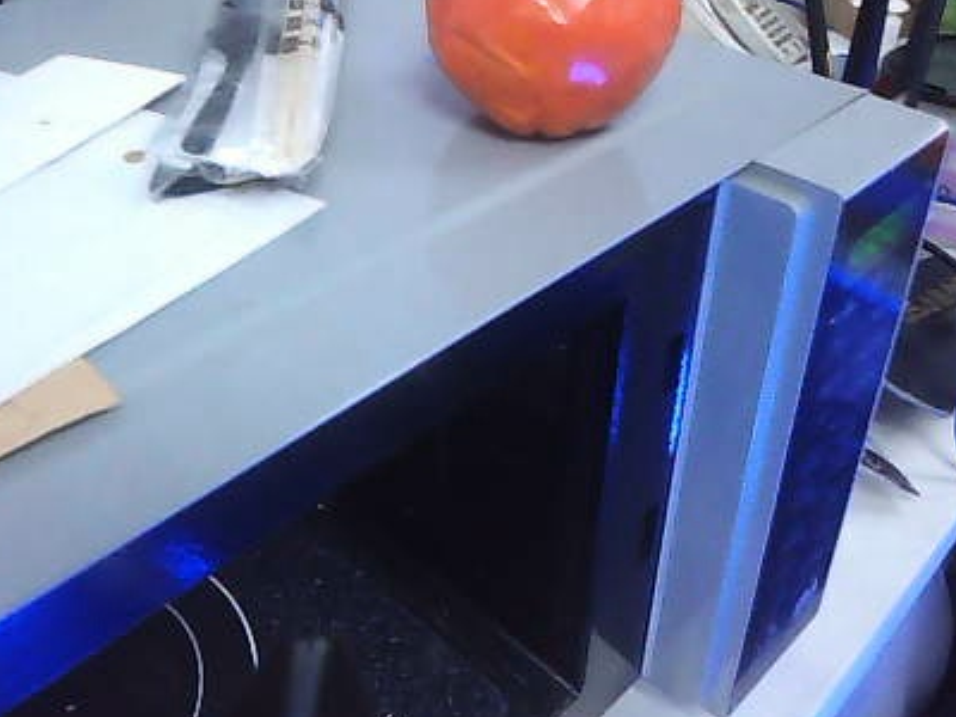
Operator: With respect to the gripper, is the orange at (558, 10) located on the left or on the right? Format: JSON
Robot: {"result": "right"}
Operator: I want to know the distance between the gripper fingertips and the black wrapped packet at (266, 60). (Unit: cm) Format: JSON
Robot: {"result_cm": 28}
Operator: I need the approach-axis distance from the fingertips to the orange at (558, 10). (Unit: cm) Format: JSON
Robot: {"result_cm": 22}
